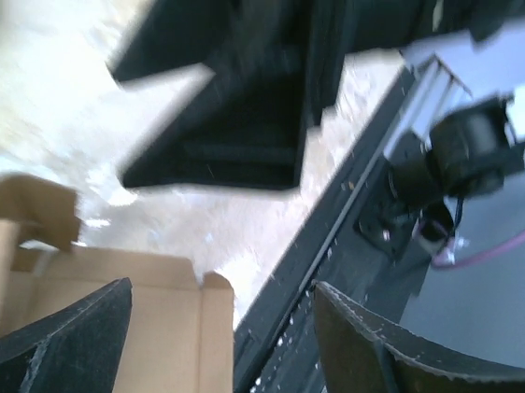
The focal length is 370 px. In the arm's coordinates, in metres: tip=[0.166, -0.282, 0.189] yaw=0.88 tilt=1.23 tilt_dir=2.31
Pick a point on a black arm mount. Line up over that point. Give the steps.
Black arm mount: at (475, 149)
Where the gripper would land: (148, 325)
Offset right in the image ≈ 0.268 m
Offset up in the image ≈ 0.157 m
Image right, in the arm's axes = (cos(yaw), sin(yaw)) = (cos(0.88), sin(0.88)) = (0.637, 0.771)
Image up, in the arm's axes = (-sin(yaw), cos(yaw)) = (-0.771, 0.637)
Move = offset right × image right + offset up × image up = 0.268 × (0.637, 0.771) + 0.157 × (-0.771, 0.637) = (0.050, 0.307) m
New position = tip + move = (0.166, -0.282) + (0.050, 0.307) = (0.216, 0.025) m
Length of the move = √(0.050² + 0.307²) = 0.311 m
Already lined up (within 0.02 m)? 0.311 ≥ 0.02, so no
